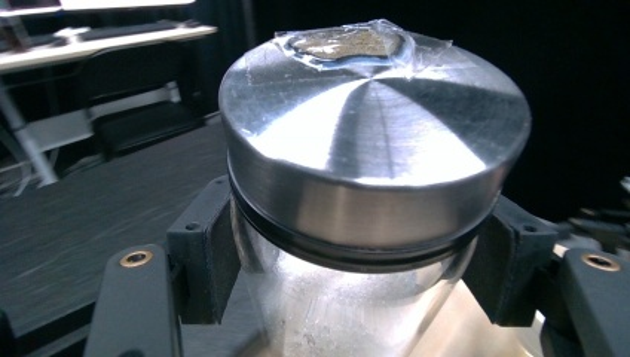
Question: From this vantage point, how far off is the surface at 394,240, in centimeters? A rough figure will do. Answer in JSON.
Answer: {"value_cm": 6}

Question: How far is the surface at 207,51 from where the picture was taken, in centimeters? A rough figure will do. Answer in JSON.
Answer: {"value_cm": 179}

Question: distance from the surface at 207,51 to the surface at 394,240, in centimeters? A rough figure will do. Answer in JSON.
Answer: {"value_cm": 197}

Question: From the camera, how far is the surface at 150,136, in centimeters? A rough figure will do. Answer in JSON.
Answer: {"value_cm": 116}

